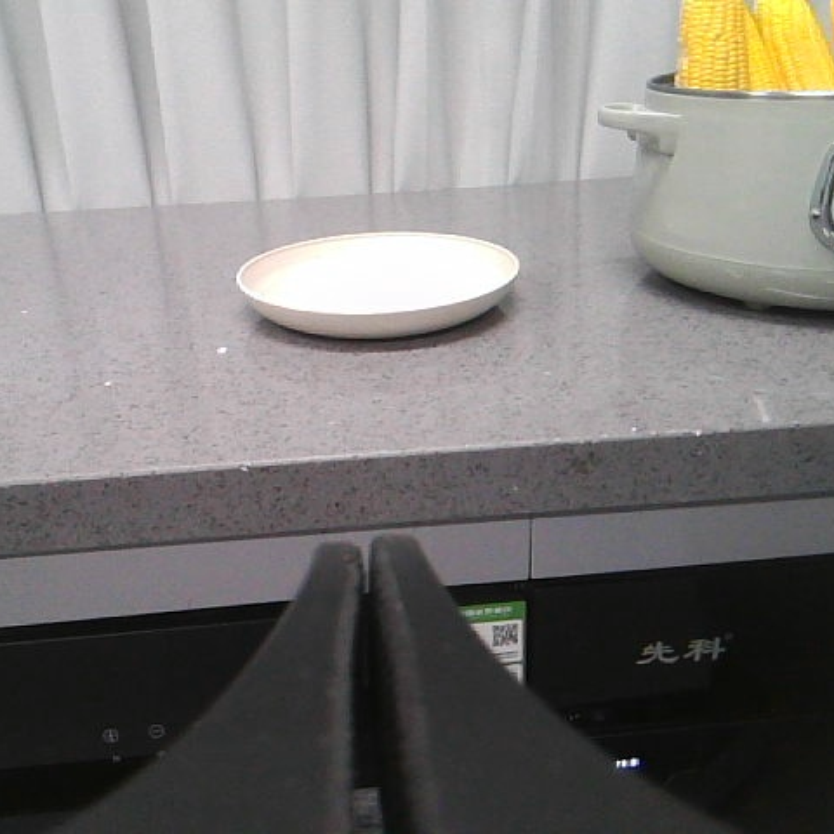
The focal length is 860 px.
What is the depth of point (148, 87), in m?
0.95
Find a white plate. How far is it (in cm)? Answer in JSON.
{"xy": [376, 285], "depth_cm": 63.9}
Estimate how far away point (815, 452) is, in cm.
42.3
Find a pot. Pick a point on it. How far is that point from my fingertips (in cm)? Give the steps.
Where the fingertips would meet: pixel (362, 597), depth ≈ 12.0 cm
Pot: pixel (777, 198), depth ≈ 50.3 cm
Forward = object depth - fingertip depth = 50.3 - 12.0 = 38.3 cm
Right of the fingertips ≈ 24.2 cm
Down from the fingertips ≈ -13.6 cm
Straight-line distance = sqrt(forward^2 + right^2 + down^2) = sqrt(38.3^2 + 24.2^2 + (-13.6)^2) = 47.3 cm
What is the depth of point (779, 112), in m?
0.49
